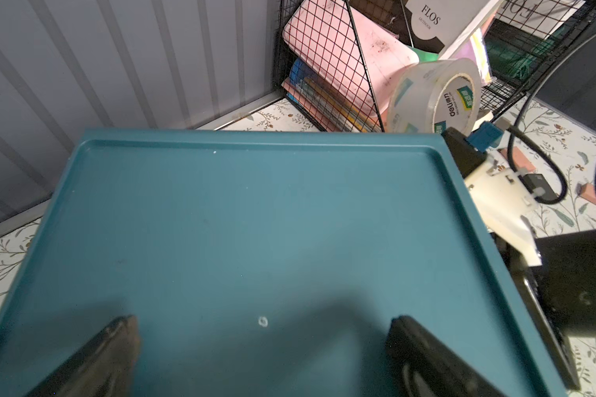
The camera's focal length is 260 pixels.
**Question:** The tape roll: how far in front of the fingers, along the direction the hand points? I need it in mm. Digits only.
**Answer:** 231

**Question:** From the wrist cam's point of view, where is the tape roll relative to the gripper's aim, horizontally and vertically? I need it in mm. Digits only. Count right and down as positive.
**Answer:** [192, -27]

